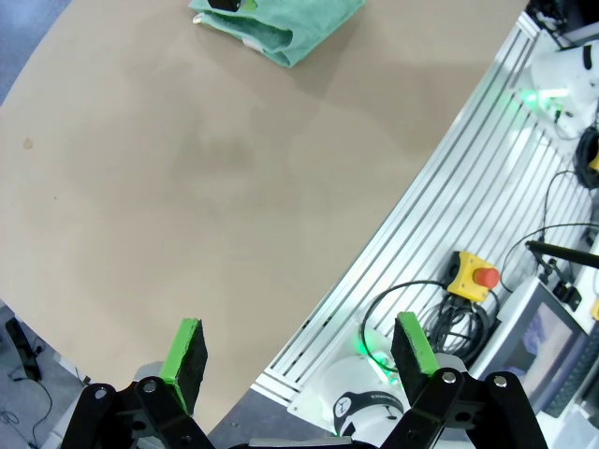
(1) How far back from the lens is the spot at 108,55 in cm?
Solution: 38.5 cm.
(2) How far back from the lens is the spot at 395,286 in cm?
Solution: 61.8 cm.
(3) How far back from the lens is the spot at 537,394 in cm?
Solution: 65.4 cm.
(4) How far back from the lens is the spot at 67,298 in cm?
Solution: 42.6 cm.
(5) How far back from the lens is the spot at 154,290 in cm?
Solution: 43.9 cm.
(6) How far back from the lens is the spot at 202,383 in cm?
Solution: 46.3 cm.
